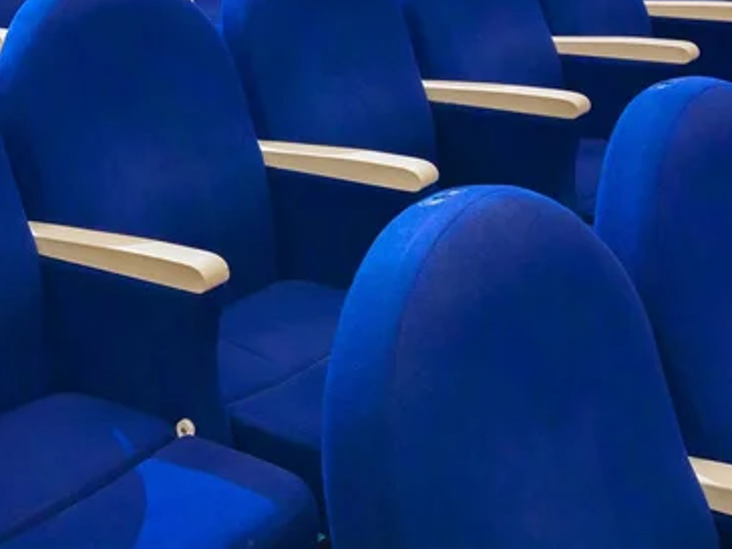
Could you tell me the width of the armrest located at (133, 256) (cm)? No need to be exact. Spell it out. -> Six centimetres
